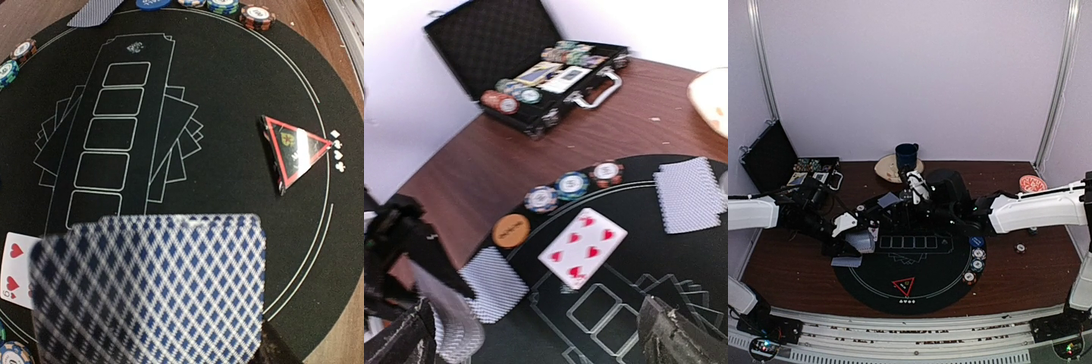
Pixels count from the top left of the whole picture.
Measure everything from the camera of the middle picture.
Operator: I need the approach-axis distance from the fingertips to the orange disc near x=512, y=229.
(1) 144 mm
(2) 212 mm
Robot: (2) 212 mm
Operator: Before grasping the face-up heart card near x=583, y=245, does the gripper need to go left?
(1) Yes
(2) No
Robot: (2) No
Operator: How far must I translate sideways so my jaws align with the orange disc near x=512, y=229?
(1) left: 31 mm
(2) right: 31 mm
Robot: (1) left: 31 mm
